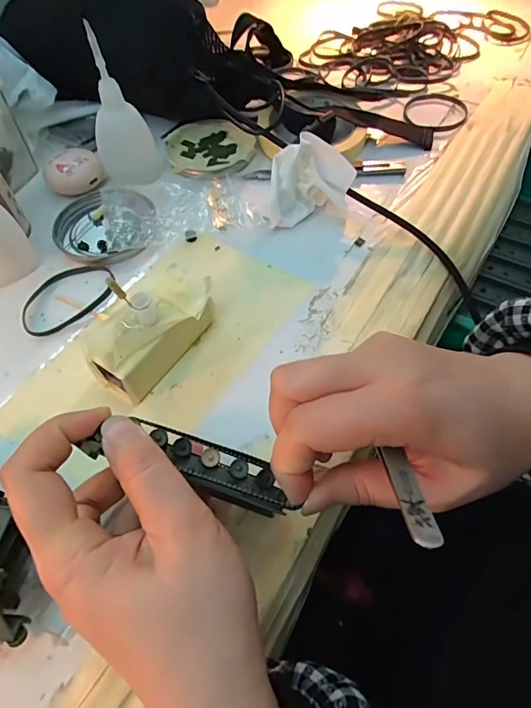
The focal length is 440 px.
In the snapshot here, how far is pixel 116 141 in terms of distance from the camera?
0.353 meters

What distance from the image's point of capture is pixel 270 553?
8.69 inches

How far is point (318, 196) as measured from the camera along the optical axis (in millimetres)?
351

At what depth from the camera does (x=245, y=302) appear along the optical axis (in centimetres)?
30.8

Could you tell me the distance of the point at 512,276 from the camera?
610 mm

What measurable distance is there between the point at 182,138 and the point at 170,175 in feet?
0.194

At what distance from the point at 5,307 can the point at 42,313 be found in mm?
29

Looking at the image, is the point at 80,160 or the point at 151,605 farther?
the point at 80,160

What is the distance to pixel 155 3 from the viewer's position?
0.392m

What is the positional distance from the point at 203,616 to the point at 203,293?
178mm

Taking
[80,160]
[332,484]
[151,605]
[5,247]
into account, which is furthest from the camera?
[80,160]

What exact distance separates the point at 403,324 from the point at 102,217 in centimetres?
24.6

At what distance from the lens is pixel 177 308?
26.5cm

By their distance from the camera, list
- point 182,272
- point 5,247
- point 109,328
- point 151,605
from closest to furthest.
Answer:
1. point 151,605
2. point 109,328
3. point 182,272
4. point 5,247

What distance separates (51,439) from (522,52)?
62.4cm

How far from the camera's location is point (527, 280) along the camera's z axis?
0.607 m

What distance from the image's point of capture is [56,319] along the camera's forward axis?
12.03 inches

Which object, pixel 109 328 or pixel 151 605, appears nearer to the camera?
pixel 151 605

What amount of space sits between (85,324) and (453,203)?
0.292 meters

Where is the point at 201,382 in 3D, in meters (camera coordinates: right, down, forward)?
(-0.040, 0.018, 0.273)

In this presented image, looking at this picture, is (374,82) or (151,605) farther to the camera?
(374,82)

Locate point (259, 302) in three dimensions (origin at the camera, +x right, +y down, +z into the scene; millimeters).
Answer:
(-4, -36, 310)

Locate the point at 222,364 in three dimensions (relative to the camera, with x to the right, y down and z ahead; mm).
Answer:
(-27, 7, 280)
